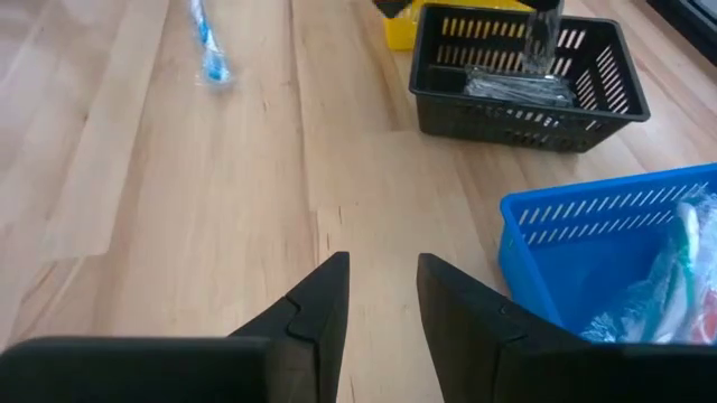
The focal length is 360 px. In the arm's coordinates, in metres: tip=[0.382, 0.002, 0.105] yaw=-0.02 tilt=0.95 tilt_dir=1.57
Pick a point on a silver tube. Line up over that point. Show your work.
Silver tube: at (540, 35)
Where the gripper would land: (379, 351)
Gap right in the picture ≈ 0.137 m
Gap up in the picture ≈ 0.230 m
Picture right, in the arm's axes = (cos(yaw), sin(yaw)) = (cos(-0.02), sin(-0.02)) = (1.000, -0.020)
Picture up, in the arm's axes = (-sin(yaw), cos(yaw)) = (0.020, 1.000)
Move = gap right × picture right + gap up × picture up = 0.137 × (1.000, -0.020) + 0.230 × (0.020, 1.000) = (0.142, 0.227) m
Goal = tip + move = (0.382, 0.002) + (0.142, 0.227) = (0.524, 0.229) m
Distance to move = √(0.142² + 0.227²) = 0.268 m
Lined up already (within 0.02 m)? 0.268 ≥ 0.02, so no
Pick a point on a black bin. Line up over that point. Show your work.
Black bin: at (527, 78)
Where the gripper would land: (379, 351)
Gap right in the picture ≈ 0.135 m
Gap up in the picture ≈ 0.218 m
Picture right, in the arm's axes = (cos(yaw), sin(yaw)) = (cos(-0.02), sin(-0.02)) = (1.000, -0.020)
Picture up, in the arm's axes = (-sin(yaw), cos(yaw)) = (0.020, 1.000)
Move = gap right × picture right + gap up × picture up = 0.135 × (1.000, -0.020) + 0.218 × (0.020, 1.000) = (0.139, 0.215) m
Goal = tip + move = (0.382, 0.002) + (0.139, 0.215) = (0.521, 0.217) m
Distance to move = √(0.139² + 0.215²) = 0.256 m
Lined up already (within 0.02 m)? 0.256 ≥ 0.02, so no
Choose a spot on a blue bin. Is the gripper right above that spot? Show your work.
Blue bin: at (583, 236)
Where the gripper would land: (379, 351)
Gap right in the picture ≈ 0.134 m
Gap up in the picture ≈ 0.067 m
Picture right, in the arm's axes = (cos(yaw), sin(yaw)) = (cos(-0.02), sin(-0.02)) = (1.000, -0.020)
Picture up, in the arm's axes = (-sin(yaw), cos(yaw)) = (0.020, 1.000)
Move = gap right × picture right + gap up × picture up = 0.134 × (1.000, -0.020) + 0.067 × (0.020, 1.000) = (0.135, 0.064) m
Goal = tip + move = (0.382, 0.002) + (0.135, 0.064) = (0.517, 0.066) m
Distance to move = √(0.135² + 0.064²) = 0.149 m
Lined up (within 0.02 m)? 0.149 ≥ 0.02, so no
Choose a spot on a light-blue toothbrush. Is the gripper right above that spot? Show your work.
Light-blue toothbrush: at (207, 50)
Where the gripper would land: (379, 351)
Gap right in the picture ≈ -0.152 m
Gap up in the picture ≈ 0.266 m
Picture right, in the arm's axes = (cos(yaw), sin(yaw)) = (cos(-0.02), sin(-0.02)) = (1.000, -0.020)
Picture up, in the arm's axes = (-sin(yaw), cos(yaw)) = (0.020, 1.000)
Move = gap right × picture right + gap up × picture up = -0.152 × (1.000, -0.020) + 0.266 × (0.020, 1.000) = (-0.147, 0.269) m
Goal = tip + move = (0.382, 0.002) + (-0.147, 0.269) = (0.235, 0.271) m
Distance to move = √((-0.147)² + 0.269²) = 0.307 m
Lined up (within 0.02 m)? 0.307 ≥ 0.02, so no
